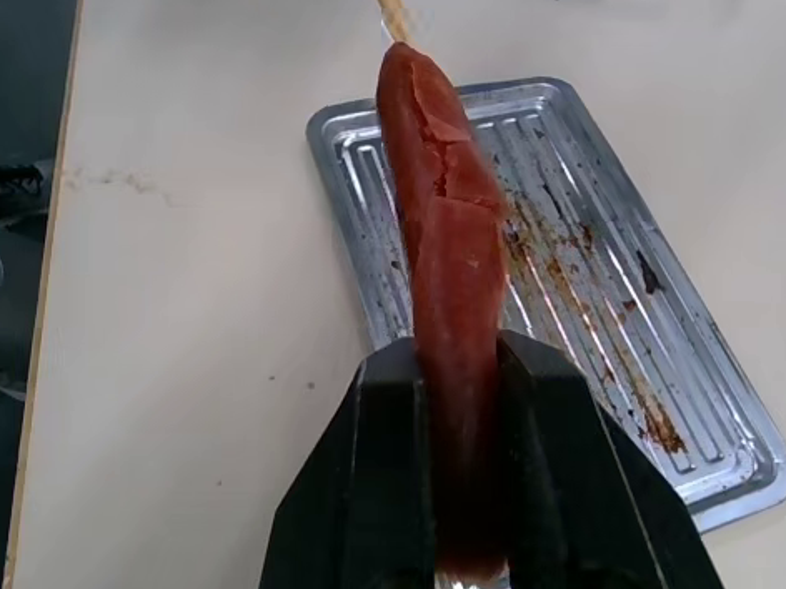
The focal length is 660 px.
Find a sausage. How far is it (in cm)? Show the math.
Pixel: (452, 202)
Endpoints: (413, 315), (502, 303)
Size in pixels = sqrt((502 - 413)^2 + (315 - 303)^2) = 90 px
True size: about 1.2 cm
Distance from the camera = focal length * true size / size in pixels = 660 * 1.2 / 90 = 8.8 cm
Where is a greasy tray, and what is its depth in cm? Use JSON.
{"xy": [598, 288], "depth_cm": 28.4}
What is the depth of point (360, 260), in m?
0.28
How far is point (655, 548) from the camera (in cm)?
6.0
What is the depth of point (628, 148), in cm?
32.3
